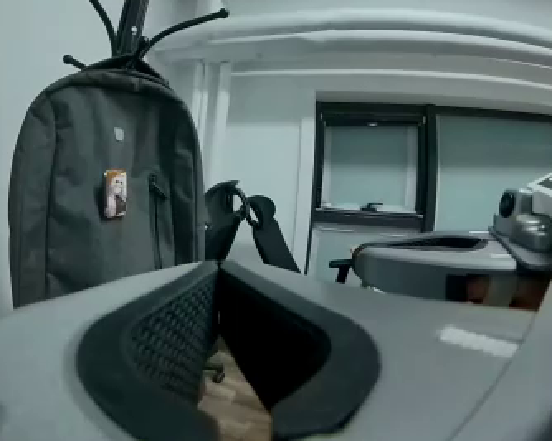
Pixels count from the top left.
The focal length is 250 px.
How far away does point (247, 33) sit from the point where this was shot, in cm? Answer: roughly 114.4 centimeters
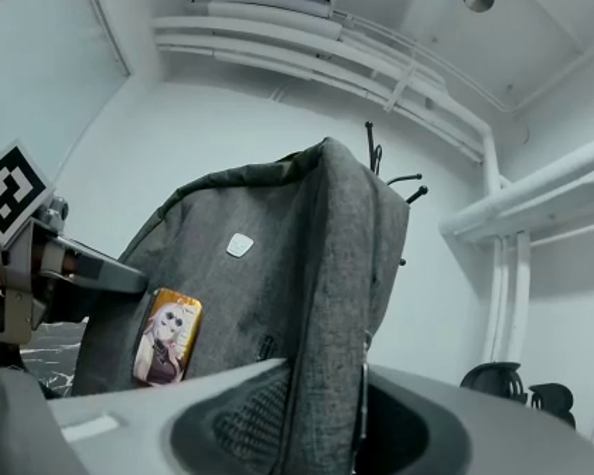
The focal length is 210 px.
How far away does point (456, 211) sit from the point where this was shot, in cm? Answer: roughly 151.6 centimeters
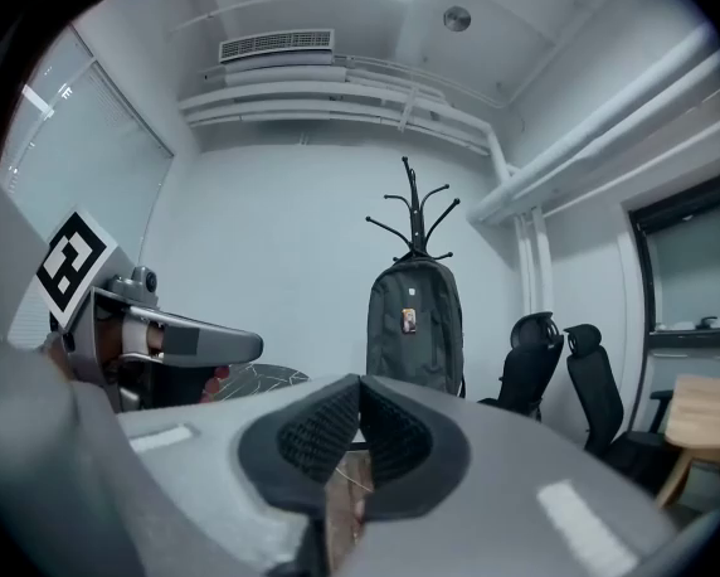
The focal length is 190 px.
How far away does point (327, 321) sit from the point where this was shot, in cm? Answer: roughly 131.9 centimeters
